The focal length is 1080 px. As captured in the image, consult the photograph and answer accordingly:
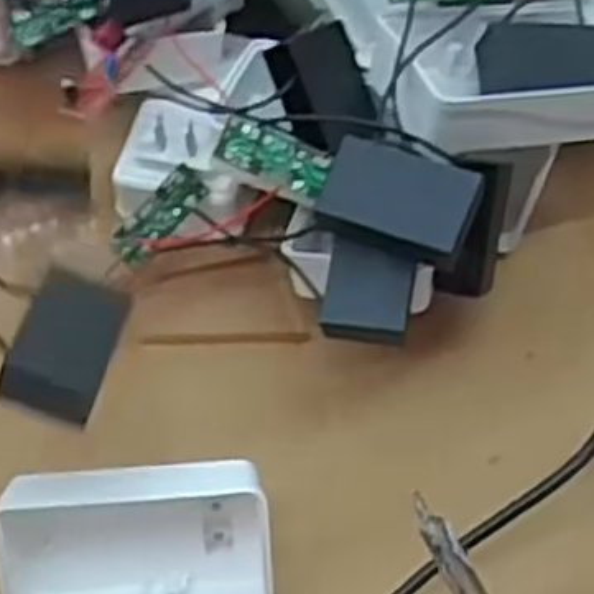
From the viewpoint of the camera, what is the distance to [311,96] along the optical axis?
397mm

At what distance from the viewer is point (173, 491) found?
0.351 meters

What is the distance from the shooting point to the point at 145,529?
37.1cm

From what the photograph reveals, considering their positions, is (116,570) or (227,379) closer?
(116,570)

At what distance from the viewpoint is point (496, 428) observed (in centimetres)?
41.0

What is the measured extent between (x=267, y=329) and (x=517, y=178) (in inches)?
4.33

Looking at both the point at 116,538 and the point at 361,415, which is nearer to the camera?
the point at 116,538

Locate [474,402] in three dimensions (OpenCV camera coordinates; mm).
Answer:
(68, 40, 414)

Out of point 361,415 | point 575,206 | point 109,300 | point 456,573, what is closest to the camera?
point 456,573

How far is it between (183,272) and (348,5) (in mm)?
121

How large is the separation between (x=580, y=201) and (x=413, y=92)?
109mm

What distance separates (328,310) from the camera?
0.363 metres

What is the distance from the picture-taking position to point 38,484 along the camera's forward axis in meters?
0.350

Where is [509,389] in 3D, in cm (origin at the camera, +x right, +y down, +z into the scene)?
(8.1, 3.6, 41.6)

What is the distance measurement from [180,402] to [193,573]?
6.8 cm

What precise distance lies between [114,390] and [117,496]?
66 mm

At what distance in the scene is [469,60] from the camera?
1.371 ft

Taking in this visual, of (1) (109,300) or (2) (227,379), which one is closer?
(1) (109,300)

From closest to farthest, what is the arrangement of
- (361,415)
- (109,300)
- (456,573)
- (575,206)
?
(456,573) → (109,300) → (361,415) → (575,206)

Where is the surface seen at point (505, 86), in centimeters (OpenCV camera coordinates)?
(7.5, -7.5, 40.2)

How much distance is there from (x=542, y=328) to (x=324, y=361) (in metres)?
0.086

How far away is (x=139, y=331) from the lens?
42.3 cm

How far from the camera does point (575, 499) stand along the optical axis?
1.282 ft
